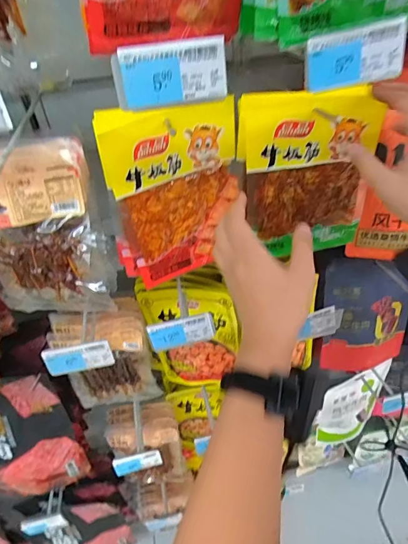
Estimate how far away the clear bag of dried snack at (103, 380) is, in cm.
68.2
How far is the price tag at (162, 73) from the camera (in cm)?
29.8
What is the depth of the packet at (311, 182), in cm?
47.2
